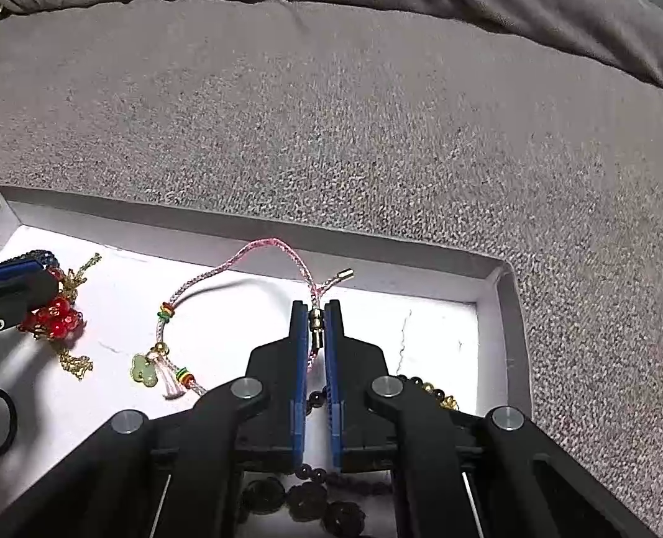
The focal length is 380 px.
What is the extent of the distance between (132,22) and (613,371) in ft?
1.955

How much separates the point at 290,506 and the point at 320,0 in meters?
0.515

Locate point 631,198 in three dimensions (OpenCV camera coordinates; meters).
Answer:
(0.223, -0.043, 0.215)

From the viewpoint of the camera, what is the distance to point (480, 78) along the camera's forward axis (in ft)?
0.972

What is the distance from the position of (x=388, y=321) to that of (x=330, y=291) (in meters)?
0.029

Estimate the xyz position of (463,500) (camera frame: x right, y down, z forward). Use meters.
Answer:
(0.022, 0.039, 0.053)

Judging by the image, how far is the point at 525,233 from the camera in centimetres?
19.5

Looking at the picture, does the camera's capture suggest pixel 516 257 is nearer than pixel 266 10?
Yes

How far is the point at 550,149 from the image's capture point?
242 mm

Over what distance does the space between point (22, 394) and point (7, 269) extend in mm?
65

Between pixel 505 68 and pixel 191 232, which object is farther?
pixel 505 68

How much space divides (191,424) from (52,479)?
0.106 ft

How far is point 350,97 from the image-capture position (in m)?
0.269

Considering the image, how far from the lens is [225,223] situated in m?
0.155

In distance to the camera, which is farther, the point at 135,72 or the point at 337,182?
the point at 135,72

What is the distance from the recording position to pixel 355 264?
0.157m

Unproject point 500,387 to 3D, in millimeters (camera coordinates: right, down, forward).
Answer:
(63, 46, 129)

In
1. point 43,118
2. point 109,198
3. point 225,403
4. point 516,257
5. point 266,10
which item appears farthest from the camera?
point 266,10

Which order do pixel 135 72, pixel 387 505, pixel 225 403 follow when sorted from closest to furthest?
pixel 225 403 < pixel 387 505 < pixel 135 72

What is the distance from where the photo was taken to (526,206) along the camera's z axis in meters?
0.207

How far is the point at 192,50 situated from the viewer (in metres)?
0.323

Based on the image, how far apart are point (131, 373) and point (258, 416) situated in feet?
0.325

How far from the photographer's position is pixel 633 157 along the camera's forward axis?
243 mm
